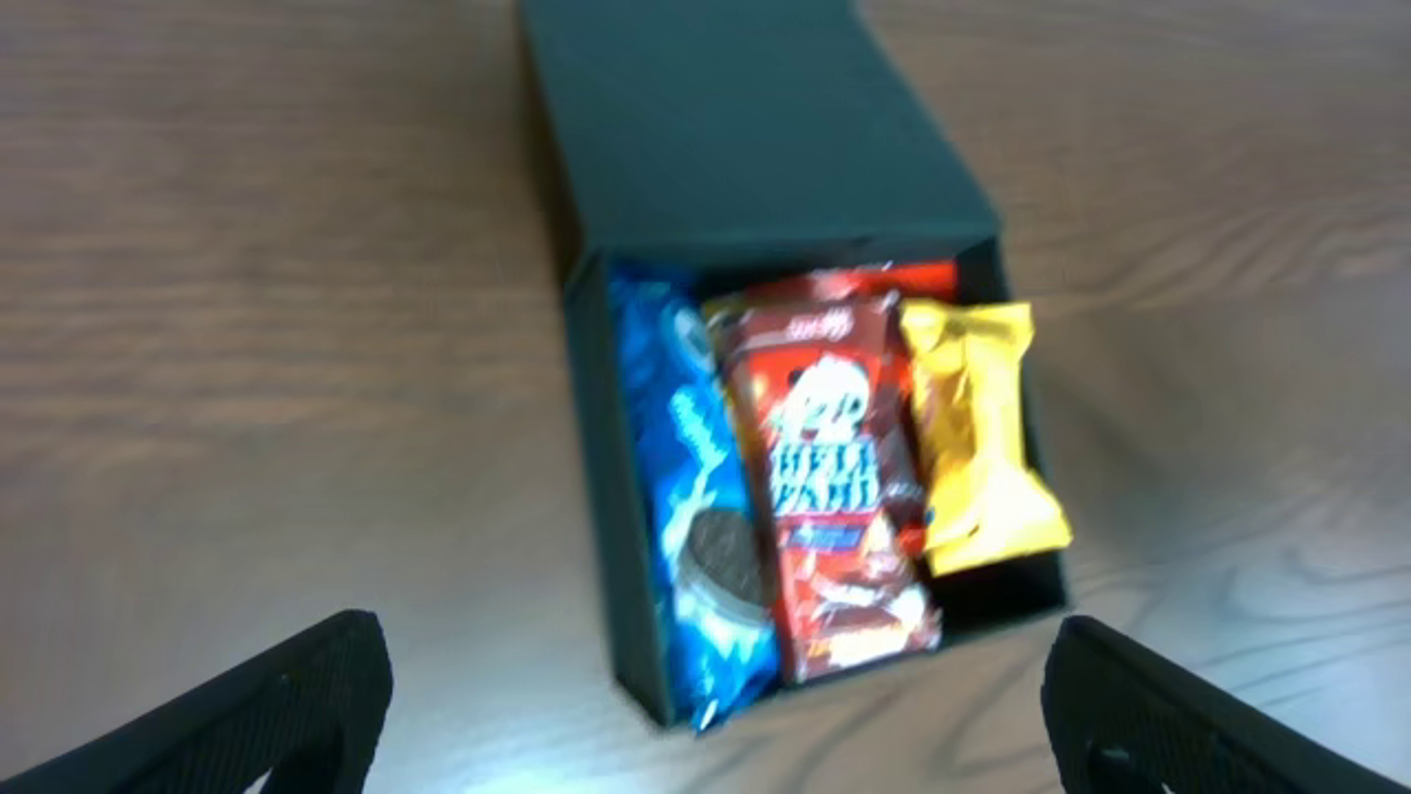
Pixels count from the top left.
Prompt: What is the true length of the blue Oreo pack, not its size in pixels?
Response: approx. 6.4 inches

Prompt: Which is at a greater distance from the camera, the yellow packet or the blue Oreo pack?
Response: the yellow packet

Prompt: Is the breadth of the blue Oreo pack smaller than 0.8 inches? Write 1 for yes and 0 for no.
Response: 0

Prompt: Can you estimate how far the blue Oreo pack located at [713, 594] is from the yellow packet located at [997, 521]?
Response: approx. 5.3 inches

